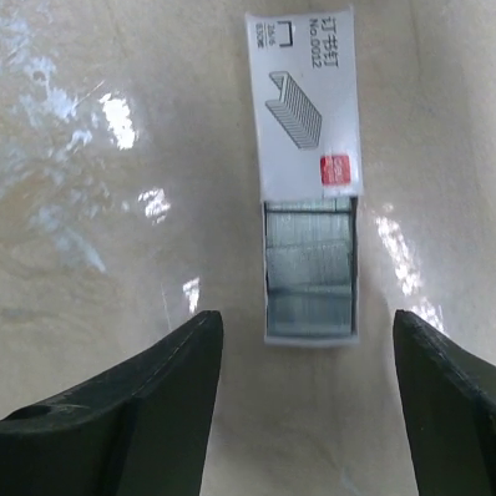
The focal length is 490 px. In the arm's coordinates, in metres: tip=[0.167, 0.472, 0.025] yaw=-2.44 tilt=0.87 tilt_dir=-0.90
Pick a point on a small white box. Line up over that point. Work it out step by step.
Small white box: at (303, 67)
Spot straight below the gripper: (306, 317)
Gap right in the picture ≈ 0.000 m
Gap up in the picture ≈ 0.080 m
Picture right, in the arm's axes = (cos(yaw), sin(yaw)) = (cos(-2.44), sin(-2.44)) = (-0.764, -0.645)
Picture up, in the arm's axes = (-sin(yaw), cos(yaw)) = (0.645, -0.764)
Move = gap right · picture right + gap up · picture up = 0.000 · (-0.764, -0.645) + 0.080 · (0.645, -0.764) = (0.052, -0.061) m
Target = tip + move = (0.167, 0.472) + (0.052, -0.061) = (0.219, 0.411) m
Length of the move = √(0.052² + (-0.061)²) = 0.080 m
Lined up before moving (within 0.02 m)? 0.080 ≥ 0.02, so no
